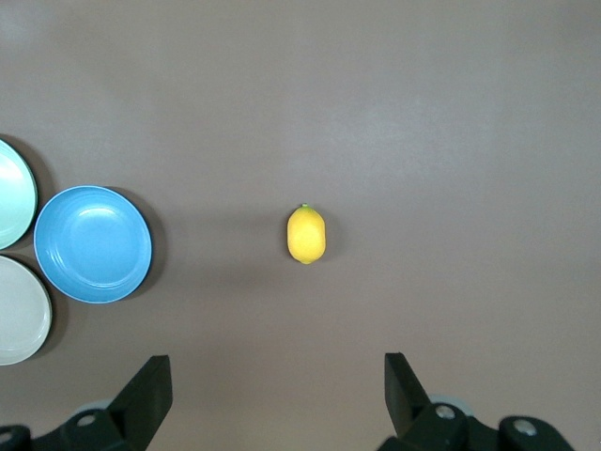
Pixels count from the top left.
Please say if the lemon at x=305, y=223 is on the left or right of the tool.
Right
